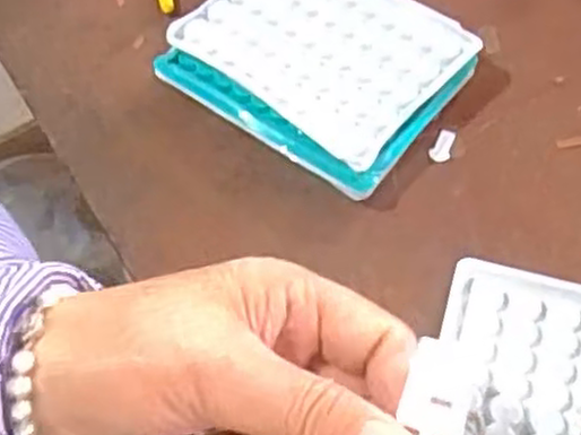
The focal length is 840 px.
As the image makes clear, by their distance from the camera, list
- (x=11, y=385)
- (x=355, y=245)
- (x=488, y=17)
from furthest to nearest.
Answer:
(x=488, y=17)
(x=355, y=245)
(x=11, y=385)

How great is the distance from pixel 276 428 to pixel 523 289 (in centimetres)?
15.5

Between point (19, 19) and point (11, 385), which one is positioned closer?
point (11, 385)

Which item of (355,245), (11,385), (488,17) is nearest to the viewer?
(11,385)

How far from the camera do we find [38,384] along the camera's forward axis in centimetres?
25.1

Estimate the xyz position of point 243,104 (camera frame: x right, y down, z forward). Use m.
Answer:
(-0.022, -0.054, 0.399)

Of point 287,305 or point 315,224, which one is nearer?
point 287,305

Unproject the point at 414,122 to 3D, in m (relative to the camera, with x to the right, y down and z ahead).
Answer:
(0.057, -0.044, 0.385)

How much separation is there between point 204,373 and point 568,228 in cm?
20.1

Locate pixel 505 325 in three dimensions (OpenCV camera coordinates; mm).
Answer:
(90, 45, 349)

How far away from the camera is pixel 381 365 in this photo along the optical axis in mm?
266

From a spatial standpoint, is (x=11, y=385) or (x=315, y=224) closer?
(x=11, y=385)

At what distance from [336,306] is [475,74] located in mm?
188

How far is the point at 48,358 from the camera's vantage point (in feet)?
0.828

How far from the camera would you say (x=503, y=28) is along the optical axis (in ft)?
1.429

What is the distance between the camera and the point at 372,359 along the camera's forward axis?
26.8cm

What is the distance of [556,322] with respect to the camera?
347 millimetres

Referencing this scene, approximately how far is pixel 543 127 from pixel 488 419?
0.486 ft

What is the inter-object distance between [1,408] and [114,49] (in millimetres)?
245

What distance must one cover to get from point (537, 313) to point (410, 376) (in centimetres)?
11.6

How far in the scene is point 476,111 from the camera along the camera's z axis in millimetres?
406

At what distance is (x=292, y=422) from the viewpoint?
0.240 metres

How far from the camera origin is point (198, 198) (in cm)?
39.2
